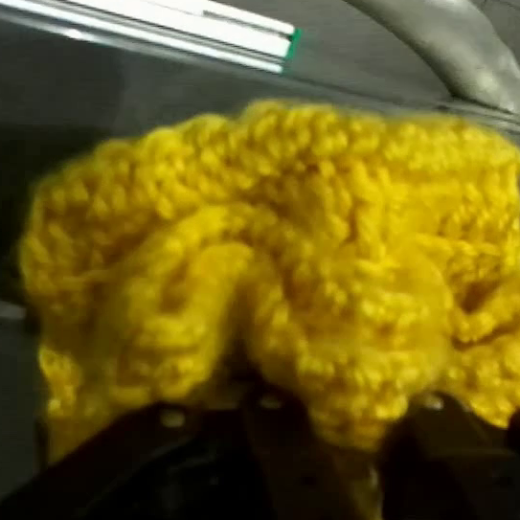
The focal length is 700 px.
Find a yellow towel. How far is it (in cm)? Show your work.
Location: (298, 241)
Edges: (302, 105), (312, 421)
Apparent size = √((312 - 302)² + (421 - 105)²) = 316 px
Physical size ≈ 6.0 cm
Distance from the camera = focal length · physical size / apparent size = 700 · 6.0 / 316 = 13.3 cm
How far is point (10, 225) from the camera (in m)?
0.144
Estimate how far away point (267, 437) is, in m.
0.114
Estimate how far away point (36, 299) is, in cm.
13.9
